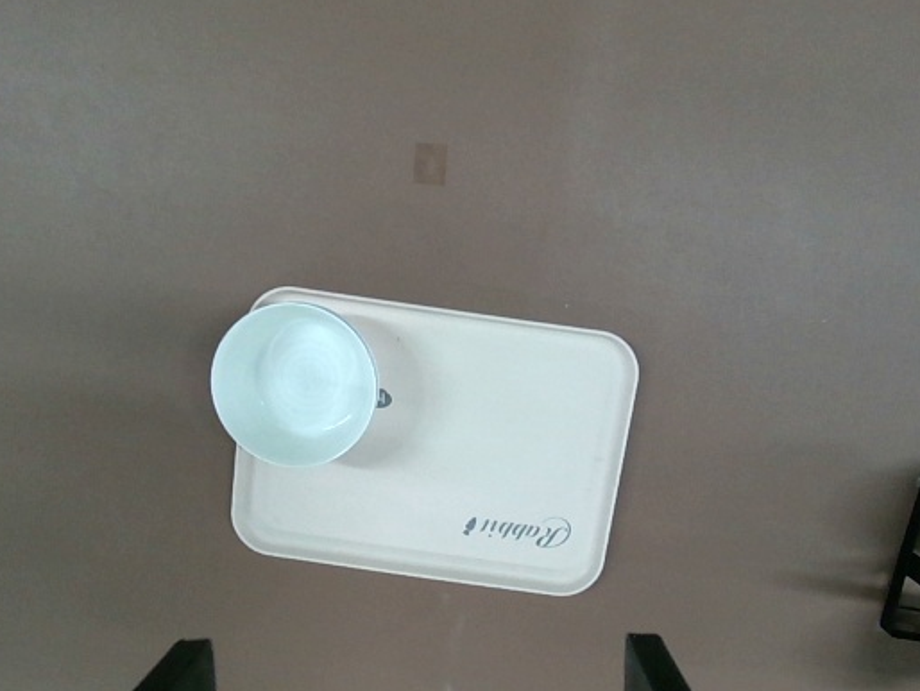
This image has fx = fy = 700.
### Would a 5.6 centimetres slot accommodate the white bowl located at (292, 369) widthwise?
No

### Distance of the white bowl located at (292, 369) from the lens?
Around 53.2 centimetres

